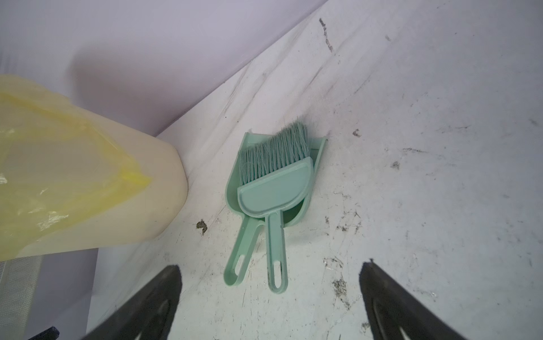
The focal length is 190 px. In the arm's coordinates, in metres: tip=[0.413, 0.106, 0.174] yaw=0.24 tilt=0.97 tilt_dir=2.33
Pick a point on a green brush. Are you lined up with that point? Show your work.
Green brush: at (276, 163)
Spot straight below the gripper: (347, 250)
Offset right in the image: about -0.076 m
Offset up in the image: about 0.105 m
Image right, in the arm's axes = (cos(yaw), sin(yaw)) = (cos(0.24), sin(0.24)) = (0.971, 0.238)
Image up, in the arm's axes = (-sin(yaw), cos(yaw)) = (-0.238, 0.971)
Move = offset right * image right + offset up * image up = -0.076 * (0.971, 0.238) + 0.105 * (-0.238, 0.971) = (-0.099, 0.084) m
Target = tip + move = (0.413, 0.106) + (-0.099, 0.084) = (0.314, 0.190) m
Distance to move = sqrt((-0.099)^2 + 0.084^2) = 0.130 m
Lined up (within 0.02 m)? 0.130 >= 0.02, so no
